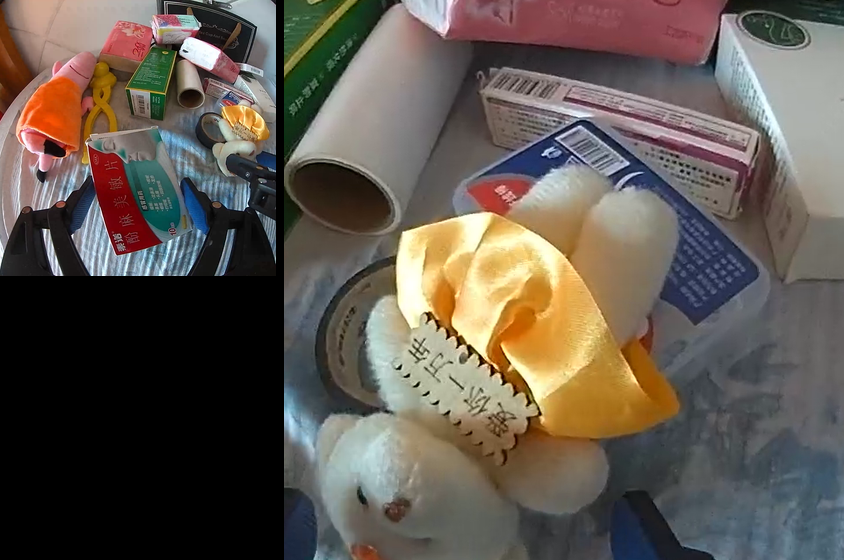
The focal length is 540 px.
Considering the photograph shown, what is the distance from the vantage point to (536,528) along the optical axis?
5.03 inches

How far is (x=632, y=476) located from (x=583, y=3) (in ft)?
0.483

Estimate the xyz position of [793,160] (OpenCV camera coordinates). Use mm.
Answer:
(69, -37, 149)

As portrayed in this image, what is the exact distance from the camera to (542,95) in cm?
17.7

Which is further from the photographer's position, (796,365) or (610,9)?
(610,9)

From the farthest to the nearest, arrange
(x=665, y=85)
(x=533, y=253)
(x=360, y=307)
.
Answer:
1. (x=665, y=85)
2. (x=360, y=307)
3. (x=533, y=253)

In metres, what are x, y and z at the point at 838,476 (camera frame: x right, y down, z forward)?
(0.079, 0.050, 0.130)

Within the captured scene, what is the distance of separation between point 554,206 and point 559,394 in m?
0.040

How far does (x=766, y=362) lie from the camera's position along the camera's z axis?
0.491 ft

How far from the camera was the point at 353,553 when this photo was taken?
0.100 metres

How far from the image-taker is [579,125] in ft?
0.532

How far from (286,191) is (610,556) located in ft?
0.495

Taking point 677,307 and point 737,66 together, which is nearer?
point 677,307

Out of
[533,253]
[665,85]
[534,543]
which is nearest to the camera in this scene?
[533,253]

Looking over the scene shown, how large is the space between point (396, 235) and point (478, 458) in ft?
0.341

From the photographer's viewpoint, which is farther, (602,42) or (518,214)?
(602,42)

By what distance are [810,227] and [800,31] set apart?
9.9cm

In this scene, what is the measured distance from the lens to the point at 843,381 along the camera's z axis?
0.145 metres

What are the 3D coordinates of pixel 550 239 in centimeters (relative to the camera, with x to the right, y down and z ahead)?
(-0.3, -0.8, 10.9)

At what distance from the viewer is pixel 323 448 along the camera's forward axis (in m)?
0.113

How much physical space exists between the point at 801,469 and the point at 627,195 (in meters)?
0.087

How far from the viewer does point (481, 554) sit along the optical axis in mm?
102

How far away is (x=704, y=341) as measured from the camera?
0.127 meters
